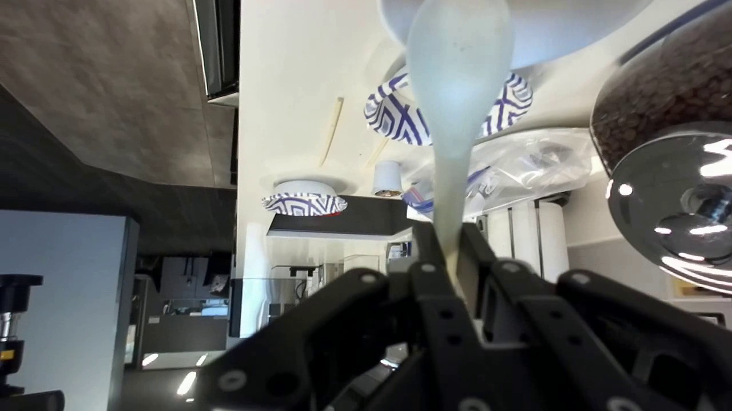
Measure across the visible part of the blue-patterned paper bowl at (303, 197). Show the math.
Real size ≈ 13.1 cm
Opposite edges: (263, 198), (342, 198)
Size in pixels = 342 − 263 = 79 px
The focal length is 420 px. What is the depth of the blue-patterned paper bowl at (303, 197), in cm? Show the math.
Depth = focal length × real size ÷ size in pixels = 420 × 13.1 ÷ 79 = 69.6 cm
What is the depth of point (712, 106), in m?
0.256
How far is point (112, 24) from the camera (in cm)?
170.3
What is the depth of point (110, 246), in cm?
464.2
